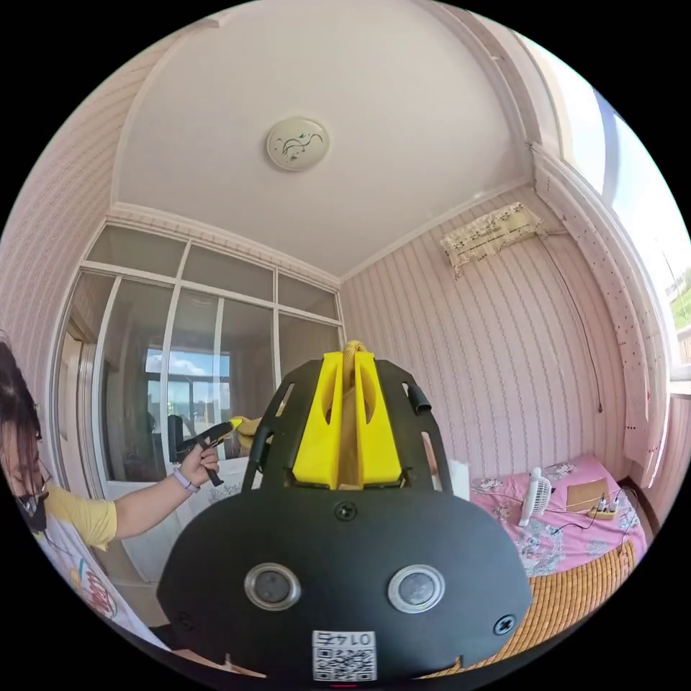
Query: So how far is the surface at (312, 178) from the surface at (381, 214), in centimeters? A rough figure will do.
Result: 71 cm
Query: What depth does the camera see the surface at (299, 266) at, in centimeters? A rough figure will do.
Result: 218 cm
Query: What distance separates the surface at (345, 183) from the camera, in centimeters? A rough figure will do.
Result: 131 cm
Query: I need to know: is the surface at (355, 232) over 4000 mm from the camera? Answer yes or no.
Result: No
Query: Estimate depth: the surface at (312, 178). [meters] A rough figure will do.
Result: 1.24 m
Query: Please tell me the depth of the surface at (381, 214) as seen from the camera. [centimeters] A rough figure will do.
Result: 163 cm
